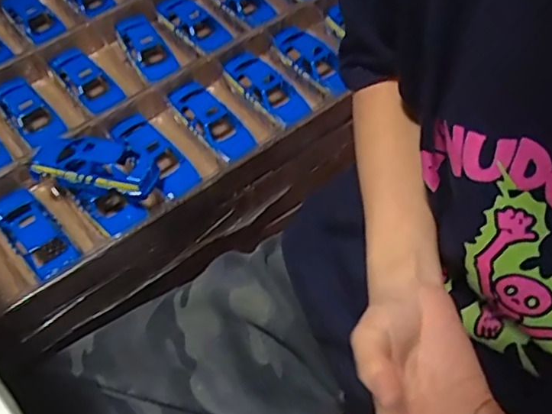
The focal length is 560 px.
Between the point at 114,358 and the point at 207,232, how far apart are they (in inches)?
6.91

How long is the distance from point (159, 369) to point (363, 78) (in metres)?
0.325

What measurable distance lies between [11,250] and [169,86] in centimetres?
26.0

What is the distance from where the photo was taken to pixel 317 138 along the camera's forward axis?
26.70 inches

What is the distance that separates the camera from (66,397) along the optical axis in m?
0.592

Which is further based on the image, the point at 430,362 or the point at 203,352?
the point at 203,352

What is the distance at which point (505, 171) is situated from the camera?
30.2 centimetres

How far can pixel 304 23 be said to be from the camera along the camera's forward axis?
0.755 metres

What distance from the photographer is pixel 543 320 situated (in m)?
0.327

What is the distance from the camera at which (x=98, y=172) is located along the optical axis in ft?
1.923

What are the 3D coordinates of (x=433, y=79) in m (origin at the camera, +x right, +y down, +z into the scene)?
(0.087, -0.070, 0.314)

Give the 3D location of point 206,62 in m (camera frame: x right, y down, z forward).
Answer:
(-0.085, -0.177, 0.687)

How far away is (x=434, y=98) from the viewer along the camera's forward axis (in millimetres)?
319

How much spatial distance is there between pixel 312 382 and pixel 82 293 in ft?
0.809

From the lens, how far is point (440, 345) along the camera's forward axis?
0.323m

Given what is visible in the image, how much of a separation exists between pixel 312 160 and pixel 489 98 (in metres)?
0.416

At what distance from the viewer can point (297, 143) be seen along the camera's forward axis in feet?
2.155

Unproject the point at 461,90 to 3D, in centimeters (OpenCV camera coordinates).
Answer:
(9.8, -6.1, 30.2)

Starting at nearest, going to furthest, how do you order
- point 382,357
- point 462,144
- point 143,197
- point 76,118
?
1. point 382,357
2. point 462,144
3. point 143,197
4. point 76,118

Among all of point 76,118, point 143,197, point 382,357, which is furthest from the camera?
point 76,118

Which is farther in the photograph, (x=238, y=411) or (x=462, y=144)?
(x=238, y=411)

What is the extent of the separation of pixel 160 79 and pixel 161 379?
344mm

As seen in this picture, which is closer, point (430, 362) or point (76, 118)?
point (430, 362)
